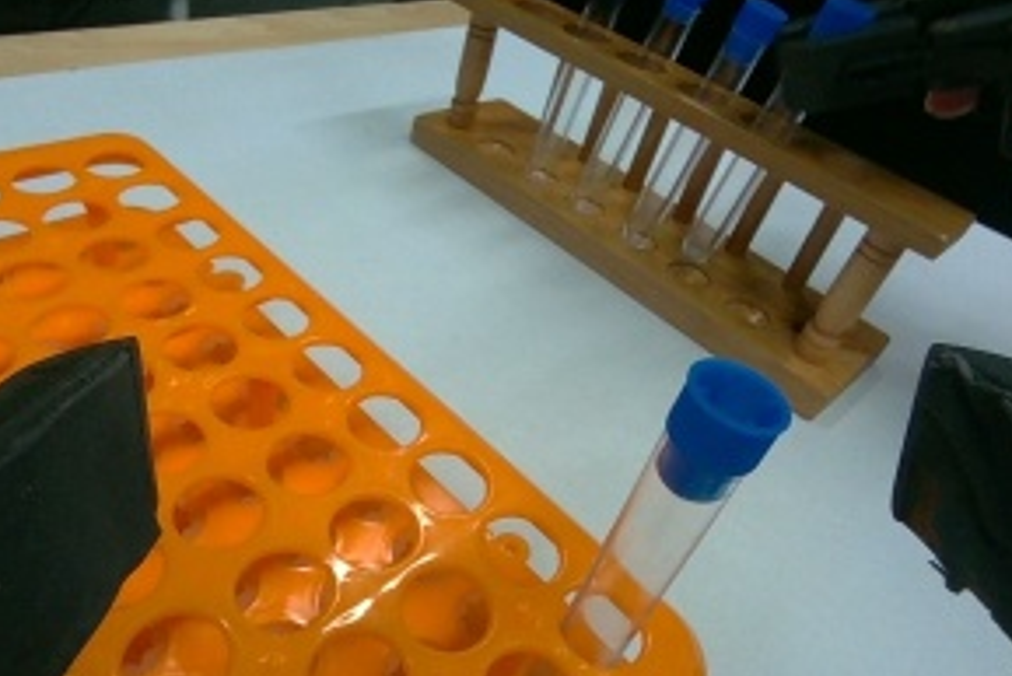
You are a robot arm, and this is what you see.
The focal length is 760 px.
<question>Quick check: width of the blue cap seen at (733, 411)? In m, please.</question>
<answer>0.014 metres</answer>
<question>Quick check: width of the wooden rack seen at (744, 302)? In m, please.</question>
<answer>0.086 metres</answer>
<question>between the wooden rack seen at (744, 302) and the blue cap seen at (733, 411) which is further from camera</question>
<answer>the wooden rack</answer>
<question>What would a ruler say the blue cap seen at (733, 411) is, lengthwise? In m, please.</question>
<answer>0.023 metres</answer>
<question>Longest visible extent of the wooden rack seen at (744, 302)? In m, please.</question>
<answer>0.213 metres</answer>
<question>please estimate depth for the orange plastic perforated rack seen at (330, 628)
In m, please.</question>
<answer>0.141 metres</answer>
